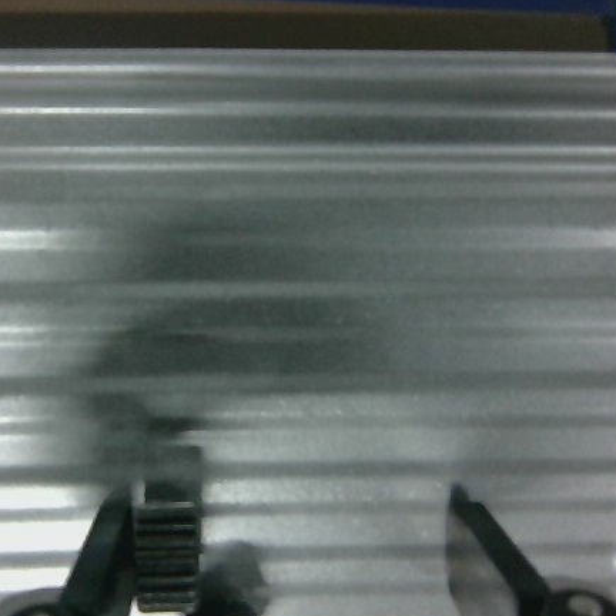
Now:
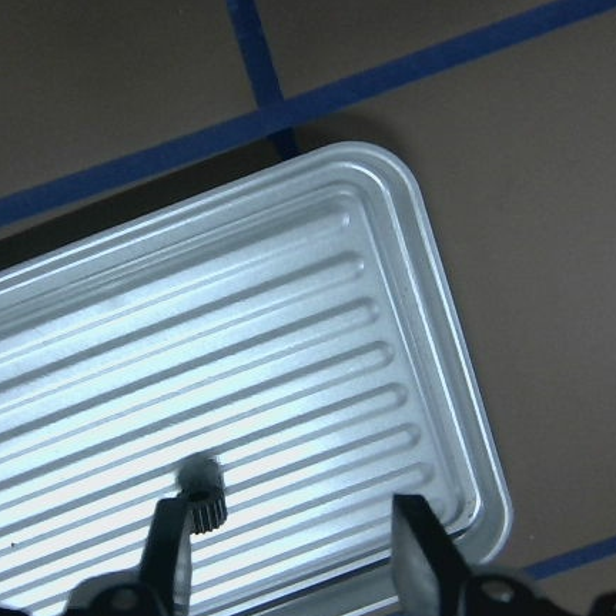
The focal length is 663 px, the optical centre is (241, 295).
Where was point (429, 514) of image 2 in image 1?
on the gripper
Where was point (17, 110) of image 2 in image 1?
out of view
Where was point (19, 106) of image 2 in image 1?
out of view
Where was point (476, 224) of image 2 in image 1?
out of view
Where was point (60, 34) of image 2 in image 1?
out of view
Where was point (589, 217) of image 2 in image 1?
out of view
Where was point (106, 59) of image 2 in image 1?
out of view
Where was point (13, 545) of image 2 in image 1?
out of view
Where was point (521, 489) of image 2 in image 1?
out of view
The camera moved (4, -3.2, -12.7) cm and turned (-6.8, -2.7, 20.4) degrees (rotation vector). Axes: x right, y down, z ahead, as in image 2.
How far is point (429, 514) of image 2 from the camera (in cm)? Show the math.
Match in image 1: it moves with the camera, so can't triangulate
Estimated depth ≈ 14.4 cm
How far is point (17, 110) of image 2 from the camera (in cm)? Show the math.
Match in image 1: out of view, so can't triangulate
Estimated depth ≈ 23.9 cm
